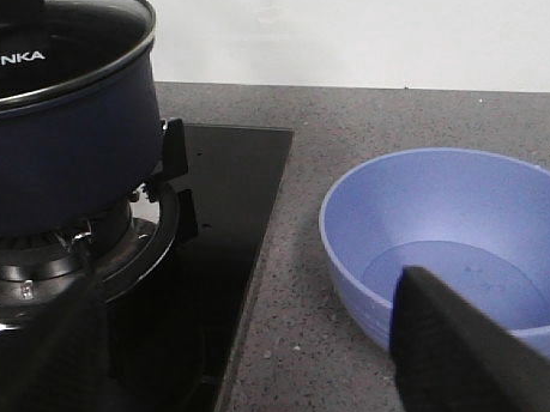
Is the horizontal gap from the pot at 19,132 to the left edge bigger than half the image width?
no
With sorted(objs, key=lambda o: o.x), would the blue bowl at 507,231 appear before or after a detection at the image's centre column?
after
